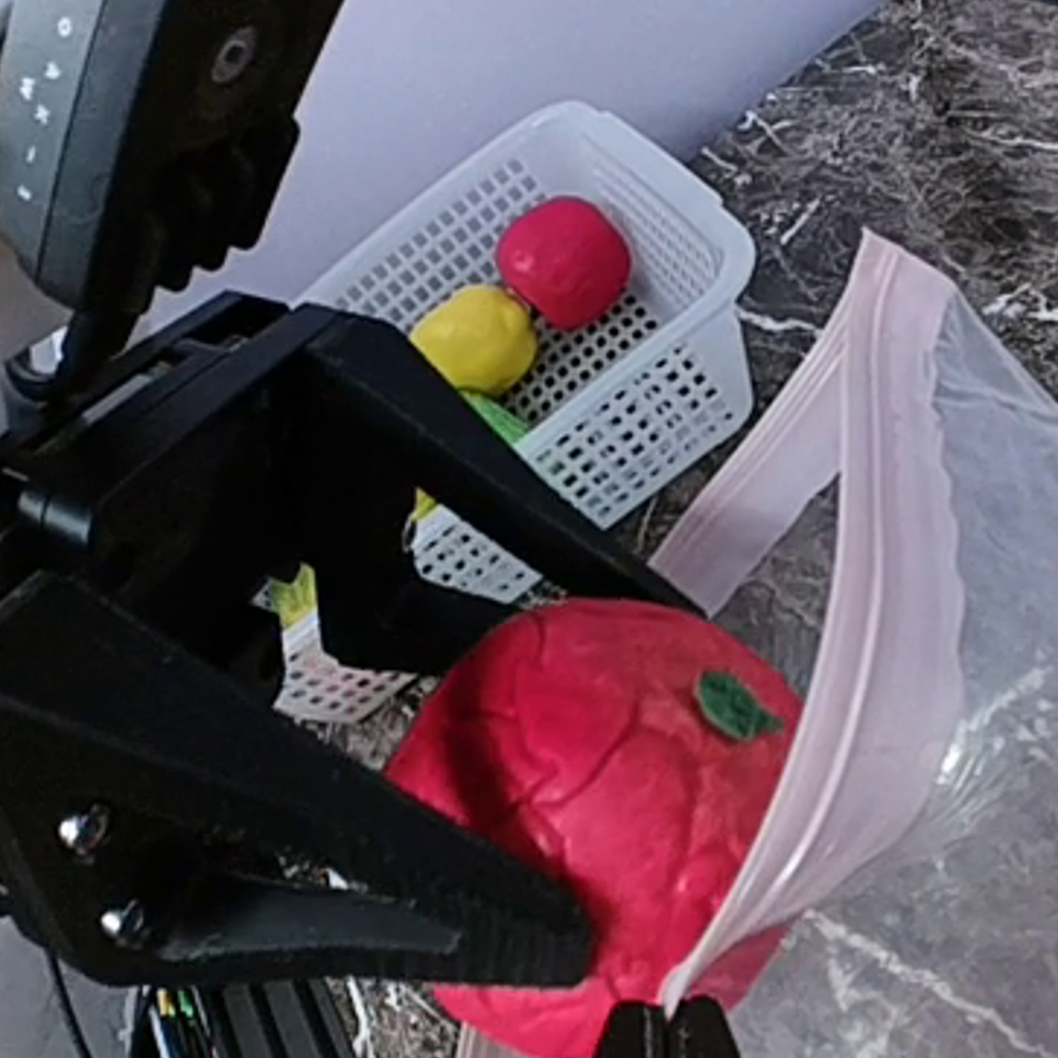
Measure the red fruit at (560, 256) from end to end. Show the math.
True size ~ 7.2 cm
Edges: (523, 218), (611, 307)
Size in pixels = sqrt((611 - 523)**2 + (307 - 218)**2) = 125 px
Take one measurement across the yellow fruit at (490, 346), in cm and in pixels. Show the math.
True size ~ 6.1 cm
Edges: (445, 301), (520, 375)
Size in pixels = sqrt((520 - 445)**2 + (375 - 301)**2) = 105 px
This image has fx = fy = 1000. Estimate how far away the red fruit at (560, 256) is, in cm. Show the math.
Distance from the camera = focal length * true size / size in pixels = 1000 * 7.2 / 125 = 57.6 cm
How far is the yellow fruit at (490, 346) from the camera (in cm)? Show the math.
Distance from the camera = focal length * true size / size in pixels = 1000 * 6.1 / 105 = 58.1 cm
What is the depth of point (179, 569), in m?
0.135
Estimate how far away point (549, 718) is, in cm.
12.1
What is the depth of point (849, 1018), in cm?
32.2
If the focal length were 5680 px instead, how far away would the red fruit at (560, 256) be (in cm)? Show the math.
Distance from the camera = focal length * true size / size in pixels = 5680 * 7.2 / 125 = 327.2 cm
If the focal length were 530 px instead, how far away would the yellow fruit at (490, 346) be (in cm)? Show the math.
Distance from the camera = focal length * true size / size in pixels = 530 * 6.1 / 105 = 30.8 cm
